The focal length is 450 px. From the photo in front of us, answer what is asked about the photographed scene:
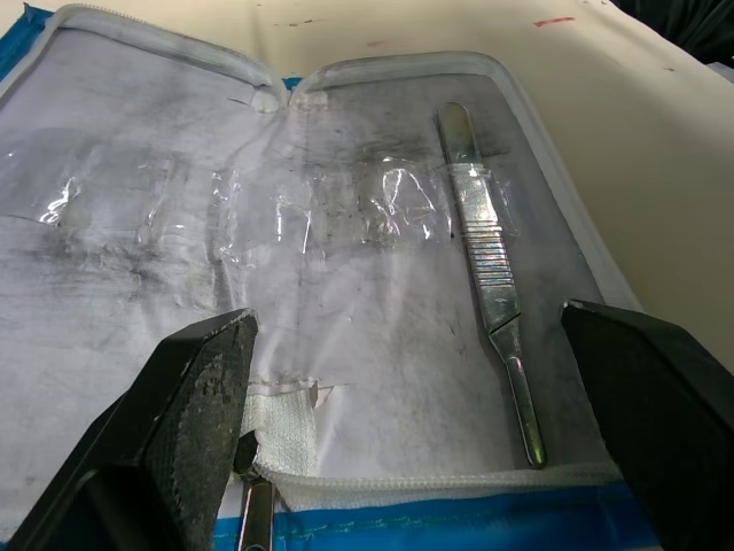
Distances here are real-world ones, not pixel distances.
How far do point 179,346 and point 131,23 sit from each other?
0.141m

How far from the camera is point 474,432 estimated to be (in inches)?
3.46

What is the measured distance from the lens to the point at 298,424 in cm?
9.0

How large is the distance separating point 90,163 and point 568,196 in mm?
130

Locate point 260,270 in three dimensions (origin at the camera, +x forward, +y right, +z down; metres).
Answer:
(0.113, -0.027, -0.001)

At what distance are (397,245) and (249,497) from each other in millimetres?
65

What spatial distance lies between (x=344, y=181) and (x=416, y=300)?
4.4 centimetres

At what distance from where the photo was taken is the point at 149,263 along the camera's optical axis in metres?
0.110

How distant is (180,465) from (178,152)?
0.100 metres

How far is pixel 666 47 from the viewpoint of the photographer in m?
0.192

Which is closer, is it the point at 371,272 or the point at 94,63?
the point at 371,272

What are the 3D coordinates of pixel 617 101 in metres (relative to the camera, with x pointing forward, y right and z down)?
(0.158, 0.087, -0.061)

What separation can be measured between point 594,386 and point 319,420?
5.3 cm

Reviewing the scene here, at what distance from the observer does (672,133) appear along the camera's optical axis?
145 millimetres

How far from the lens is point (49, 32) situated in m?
0.154

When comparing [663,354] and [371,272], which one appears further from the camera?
[371,272]

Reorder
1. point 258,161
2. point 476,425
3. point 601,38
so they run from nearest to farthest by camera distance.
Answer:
1. point 476,425
2. point 258,161
3. point 601,38

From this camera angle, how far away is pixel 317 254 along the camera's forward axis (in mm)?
115

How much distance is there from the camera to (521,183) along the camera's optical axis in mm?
127

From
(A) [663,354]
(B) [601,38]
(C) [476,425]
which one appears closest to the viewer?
(A) [663,354]

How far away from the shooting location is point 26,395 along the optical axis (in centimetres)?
8.8

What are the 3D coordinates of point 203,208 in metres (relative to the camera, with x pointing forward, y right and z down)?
(0.123, -0.045, -0.018)

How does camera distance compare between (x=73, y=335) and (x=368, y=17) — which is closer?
(x=73, y=335)
